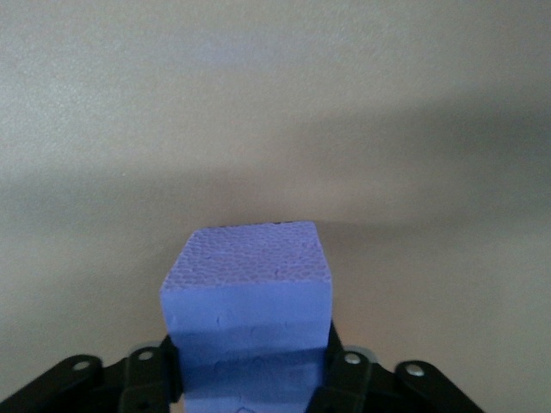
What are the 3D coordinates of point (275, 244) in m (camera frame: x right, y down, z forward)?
(-0.001, 0.015, 0.141)

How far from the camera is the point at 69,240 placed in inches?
6.33

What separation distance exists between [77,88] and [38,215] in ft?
0.208

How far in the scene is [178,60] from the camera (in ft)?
0.463

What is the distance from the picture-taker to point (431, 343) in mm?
188

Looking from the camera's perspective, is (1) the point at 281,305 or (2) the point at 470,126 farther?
(2) the point at 470,126

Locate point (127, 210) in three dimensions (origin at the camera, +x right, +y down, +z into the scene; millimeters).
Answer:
(-72, 0, 158)

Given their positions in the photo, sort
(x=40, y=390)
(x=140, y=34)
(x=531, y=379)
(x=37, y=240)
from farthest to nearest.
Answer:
1. (x=531, y=379)
2. (x=37, y=240)
3. (x=140, y=34)
4. (x=40, y=390)

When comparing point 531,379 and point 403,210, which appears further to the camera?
point 531,379

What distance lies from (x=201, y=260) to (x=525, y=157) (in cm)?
16.0

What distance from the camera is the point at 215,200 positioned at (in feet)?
0.520

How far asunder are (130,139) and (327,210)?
97 mm

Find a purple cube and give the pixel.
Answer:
(247, 297)

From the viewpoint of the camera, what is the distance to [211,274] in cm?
12.0

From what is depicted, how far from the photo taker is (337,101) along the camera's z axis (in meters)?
0.149

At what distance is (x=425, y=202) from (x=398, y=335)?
7.7cm

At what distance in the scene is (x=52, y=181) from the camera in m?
0.153

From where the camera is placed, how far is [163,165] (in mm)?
153
